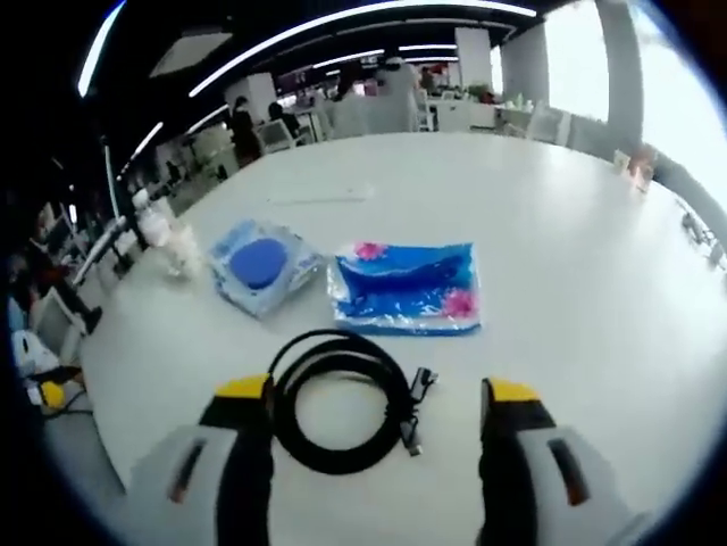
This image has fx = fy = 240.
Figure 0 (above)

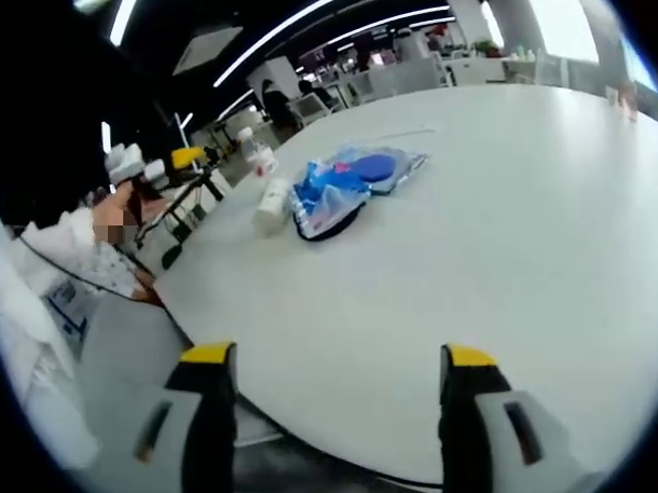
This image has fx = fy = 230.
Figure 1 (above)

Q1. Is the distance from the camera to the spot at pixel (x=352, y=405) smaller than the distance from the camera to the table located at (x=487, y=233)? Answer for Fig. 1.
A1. Yes

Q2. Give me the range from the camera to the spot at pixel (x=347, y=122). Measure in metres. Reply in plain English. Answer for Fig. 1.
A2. It's roughly 0.780 metres from the lens.

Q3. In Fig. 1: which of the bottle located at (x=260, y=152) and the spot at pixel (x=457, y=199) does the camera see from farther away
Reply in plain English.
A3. It's the bottle located at (x=260, y=152).

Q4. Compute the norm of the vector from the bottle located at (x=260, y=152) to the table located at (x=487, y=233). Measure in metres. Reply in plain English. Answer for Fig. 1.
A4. ~0.432 metres

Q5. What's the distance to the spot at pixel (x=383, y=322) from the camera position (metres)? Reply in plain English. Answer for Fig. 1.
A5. Its depth is about 0.186 metres.

